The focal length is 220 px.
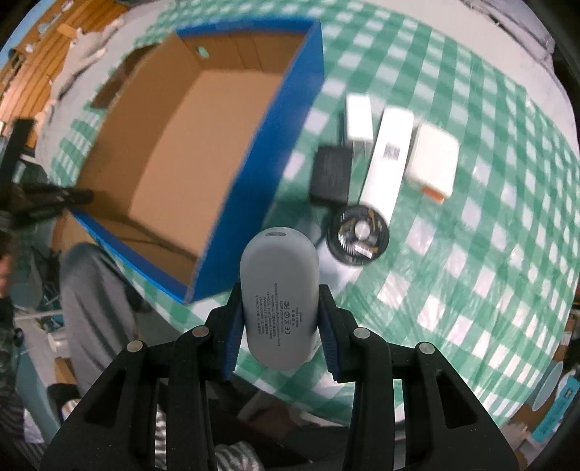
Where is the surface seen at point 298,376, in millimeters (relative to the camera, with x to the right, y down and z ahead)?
(21, 169, 230)

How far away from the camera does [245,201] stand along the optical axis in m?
0.18

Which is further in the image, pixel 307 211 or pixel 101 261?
pixel 101 261

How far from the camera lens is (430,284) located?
212mm

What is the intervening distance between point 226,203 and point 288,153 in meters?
0.13

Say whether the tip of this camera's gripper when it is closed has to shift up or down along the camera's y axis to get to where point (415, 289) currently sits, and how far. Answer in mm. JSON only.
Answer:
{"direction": "down", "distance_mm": 25}

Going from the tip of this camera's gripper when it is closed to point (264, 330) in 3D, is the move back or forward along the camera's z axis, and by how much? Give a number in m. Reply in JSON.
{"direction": "back", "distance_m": 0.029}

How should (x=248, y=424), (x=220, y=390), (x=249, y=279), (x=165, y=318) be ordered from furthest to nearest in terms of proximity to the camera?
(x=220, y=390) → (x=248, y=424) → (x=165, y=318) → (x=249, y=279)

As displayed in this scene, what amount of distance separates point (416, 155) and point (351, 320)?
0.722 ft

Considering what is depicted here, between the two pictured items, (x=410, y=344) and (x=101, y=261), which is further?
(x=101, y=261)

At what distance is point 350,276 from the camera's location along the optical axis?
23.4cm

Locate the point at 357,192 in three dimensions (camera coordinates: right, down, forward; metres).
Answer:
(0.088, -0.049, 0.243)

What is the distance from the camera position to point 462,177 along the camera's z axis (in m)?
0.21

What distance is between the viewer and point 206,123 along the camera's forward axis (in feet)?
0.95

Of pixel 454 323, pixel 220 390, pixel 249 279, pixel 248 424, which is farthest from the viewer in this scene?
pixel 220 390

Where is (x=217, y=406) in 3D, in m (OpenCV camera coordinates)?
(-0.221, 0.599, 0.594)

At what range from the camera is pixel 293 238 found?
0.325 feet

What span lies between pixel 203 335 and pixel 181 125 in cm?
33.5

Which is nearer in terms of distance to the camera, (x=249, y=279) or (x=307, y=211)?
(x=249, y=279)

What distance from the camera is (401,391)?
0.20 metres

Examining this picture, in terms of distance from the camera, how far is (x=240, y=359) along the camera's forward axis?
0.25 m

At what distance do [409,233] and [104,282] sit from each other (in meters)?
0.46

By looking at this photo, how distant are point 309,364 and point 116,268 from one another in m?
0.34

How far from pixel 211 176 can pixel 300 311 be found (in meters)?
0.23

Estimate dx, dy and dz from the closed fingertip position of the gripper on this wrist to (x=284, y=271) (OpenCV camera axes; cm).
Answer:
(0.0, -2.1, -3.3)

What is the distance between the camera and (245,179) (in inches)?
6.39

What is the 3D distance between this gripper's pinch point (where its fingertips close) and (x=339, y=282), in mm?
125
